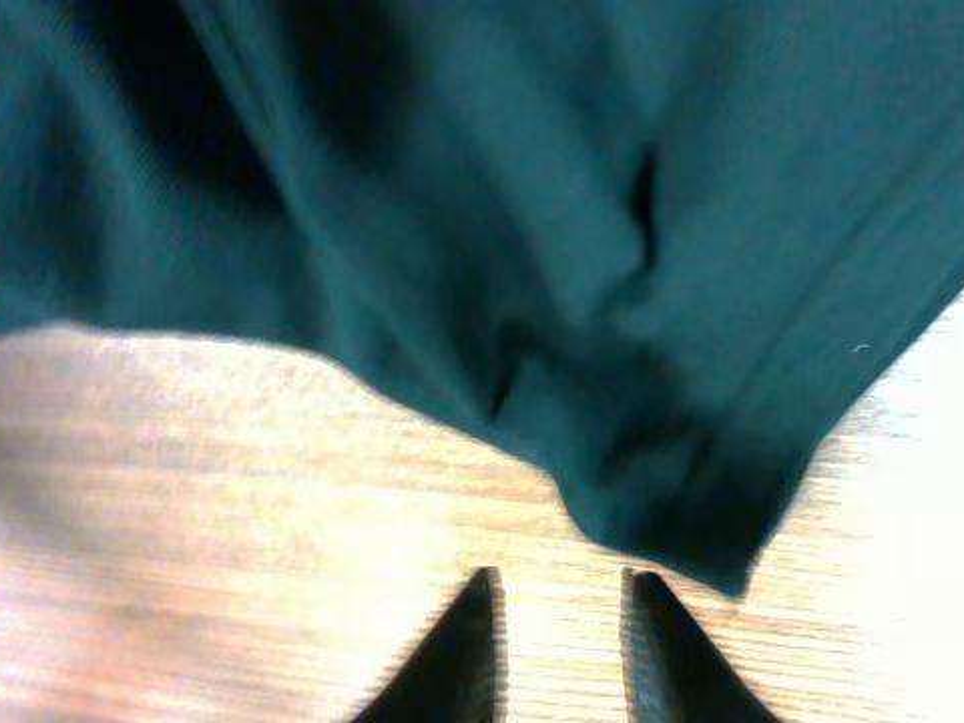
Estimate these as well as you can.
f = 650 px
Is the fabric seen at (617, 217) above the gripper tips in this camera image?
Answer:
yes
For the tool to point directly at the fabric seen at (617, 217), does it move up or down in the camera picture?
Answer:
up
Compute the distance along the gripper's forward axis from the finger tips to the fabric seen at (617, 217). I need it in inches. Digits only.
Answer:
2.3
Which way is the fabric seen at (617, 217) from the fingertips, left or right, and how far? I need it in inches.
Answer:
right by 0.3
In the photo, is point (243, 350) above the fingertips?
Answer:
yes
